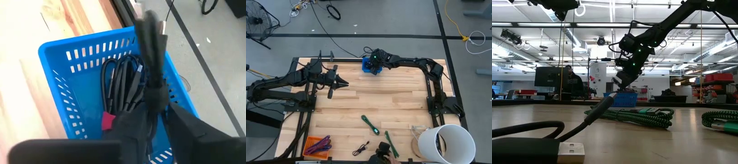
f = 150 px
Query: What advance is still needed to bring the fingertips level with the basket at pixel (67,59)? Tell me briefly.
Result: 4.3 cm in the pointing direction.
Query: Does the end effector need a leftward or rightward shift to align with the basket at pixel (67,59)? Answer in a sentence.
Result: That's left.
